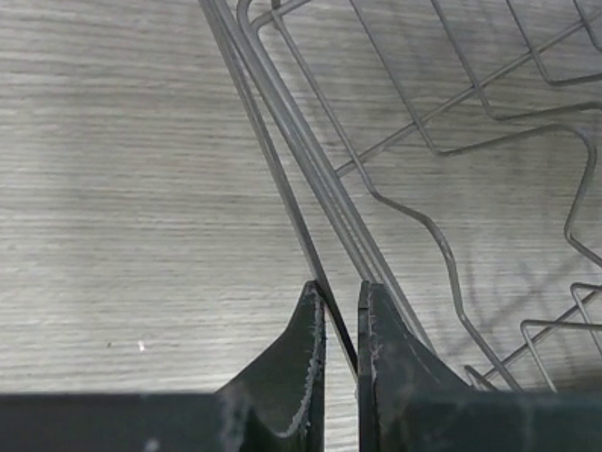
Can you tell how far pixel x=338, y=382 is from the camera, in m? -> It's roughly 0.260 metres from the lens.
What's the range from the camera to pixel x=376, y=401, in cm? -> I'd say 7.7 centimetres.
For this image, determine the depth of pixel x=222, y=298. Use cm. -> About 24.7 centimetres.
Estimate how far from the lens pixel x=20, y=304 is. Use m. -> 0.233 metres or so.
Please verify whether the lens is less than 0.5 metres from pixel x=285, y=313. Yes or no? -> yes
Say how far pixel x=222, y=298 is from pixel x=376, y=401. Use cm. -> ~17.5 centimetres
